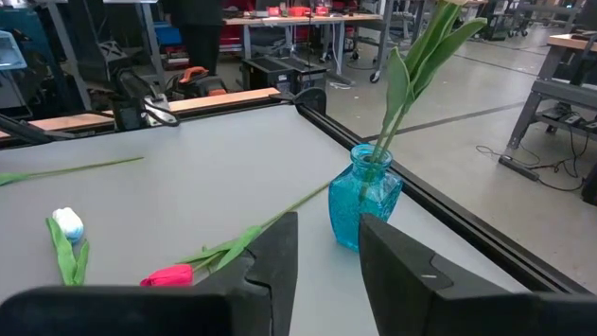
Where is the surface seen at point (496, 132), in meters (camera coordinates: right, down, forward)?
(1.689, -0.299, 2.576)

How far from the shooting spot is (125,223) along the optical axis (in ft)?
1.329

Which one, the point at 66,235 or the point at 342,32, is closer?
the point at 66,235

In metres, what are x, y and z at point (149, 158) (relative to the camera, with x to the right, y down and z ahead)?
(-0.263, -0.017, 0.542)

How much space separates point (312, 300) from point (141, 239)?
22.6 centimetres

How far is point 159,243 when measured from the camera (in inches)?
14.84

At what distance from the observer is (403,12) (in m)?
3.606

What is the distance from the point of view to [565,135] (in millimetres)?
2474

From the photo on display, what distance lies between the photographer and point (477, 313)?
4.5 cm

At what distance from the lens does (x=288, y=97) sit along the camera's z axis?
776 millimetres

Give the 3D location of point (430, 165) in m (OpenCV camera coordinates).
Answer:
(0.924, -0.020, 2.134)

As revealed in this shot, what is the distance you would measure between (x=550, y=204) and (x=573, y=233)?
0.760ft

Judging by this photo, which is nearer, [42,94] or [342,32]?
[42,94]

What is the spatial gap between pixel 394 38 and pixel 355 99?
50.93 inches

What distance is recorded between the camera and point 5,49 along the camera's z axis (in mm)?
1845

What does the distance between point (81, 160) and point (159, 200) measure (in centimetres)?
19.8

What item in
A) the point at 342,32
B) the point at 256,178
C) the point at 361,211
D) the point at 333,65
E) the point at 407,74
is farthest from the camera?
the point at 333,65

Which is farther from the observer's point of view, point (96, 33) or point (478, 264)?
point (96, 33)

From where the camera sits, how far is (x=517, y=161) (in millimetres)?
2140

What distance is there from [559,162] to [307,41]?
8.554 feet

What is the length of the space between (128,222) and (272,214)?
192 mm

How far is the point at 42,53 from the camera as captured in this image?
6.579 feet

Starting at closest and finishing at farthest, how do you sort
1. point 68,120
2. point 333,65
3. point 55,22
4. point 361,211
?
point 361,211
point 68,120
point 55,22
point 333,65
